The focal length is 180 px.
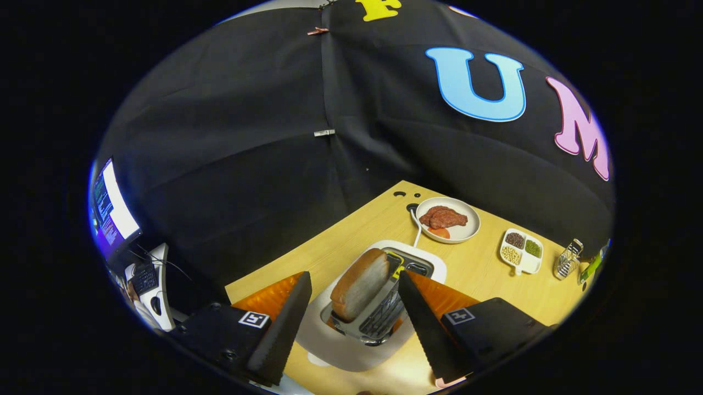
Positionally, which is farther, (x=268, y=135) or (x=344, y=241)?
(x=268, y=135)

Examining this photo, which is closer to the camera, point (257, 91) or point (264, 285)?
point (264, 285)

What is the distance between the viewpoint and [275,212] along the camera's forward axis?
29.76 inches

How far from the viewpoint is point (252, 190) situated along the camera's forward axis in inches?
25.42

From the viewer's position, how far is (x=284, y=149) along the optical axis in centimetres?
67.2

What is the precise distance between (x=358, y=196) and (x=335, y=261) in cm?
60.3

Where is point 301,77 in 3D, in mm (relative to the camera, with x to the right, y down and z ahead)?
(-233, -622, 548)

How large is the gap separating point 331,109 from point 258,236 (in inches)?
29.35

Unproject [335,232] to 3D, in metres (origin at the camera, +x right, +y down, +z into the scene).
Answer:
(-0.062, 0.096, 0.527)

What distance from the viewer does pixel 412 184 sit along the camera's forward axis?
771mm

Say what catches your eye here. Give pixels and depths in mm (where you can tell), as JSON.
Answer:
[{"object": "monitor", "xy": [112, 211]}, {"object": "white plate", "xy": [467, 233], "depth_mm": 458}, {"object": "wire holder", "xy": [568, 259]}, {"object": "white toaster", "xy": [425, 263], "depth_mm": 220}]

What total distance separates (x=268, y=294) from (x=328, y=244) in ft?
1.303

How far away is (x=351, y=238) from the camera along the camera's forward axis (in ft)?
1.643

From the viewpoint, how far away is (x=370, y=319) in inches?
6.28

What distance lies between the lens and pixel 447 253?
412 mm

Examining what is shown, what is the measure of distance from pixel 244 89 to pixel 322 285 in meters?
0.780

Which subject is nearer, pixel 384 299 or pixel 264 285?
pixel 384 299

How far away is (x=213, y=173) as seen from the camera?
500 millimetres
